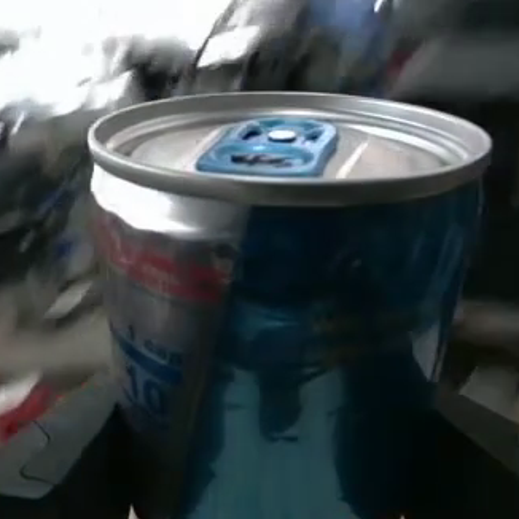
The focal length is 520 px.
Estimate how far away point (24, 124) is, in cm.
390.5
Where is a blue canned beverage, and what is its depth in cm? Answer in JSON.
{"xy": [288, 201], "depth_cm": 5.6}
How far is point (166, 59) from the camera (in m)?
1.014
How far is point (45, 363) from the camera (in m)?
3.660
